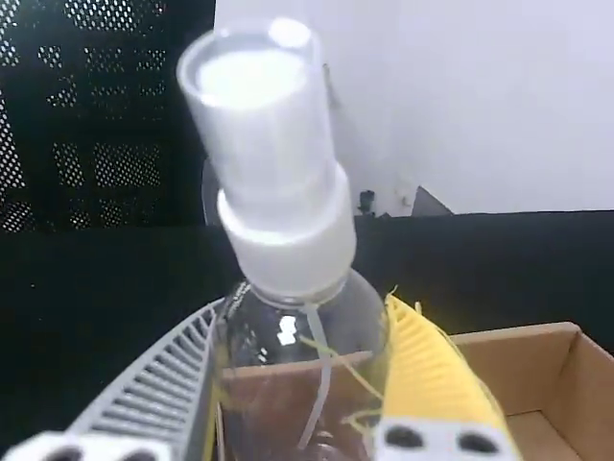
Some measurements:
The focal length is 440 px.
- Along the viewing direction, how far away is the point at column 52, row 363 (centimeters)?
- ~22 centimeters
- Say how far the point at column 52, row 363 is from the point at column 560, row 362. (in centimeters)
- ~25 centimeters
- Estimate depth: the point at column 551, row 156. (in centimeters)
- ~84 centimeters
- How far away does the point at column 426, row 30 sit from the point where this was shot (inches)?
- ~49 inches
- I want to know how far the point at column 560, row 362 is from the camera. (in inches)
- ~8 inches
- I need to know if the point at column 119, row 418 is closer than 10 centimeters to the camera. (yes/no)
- Yes
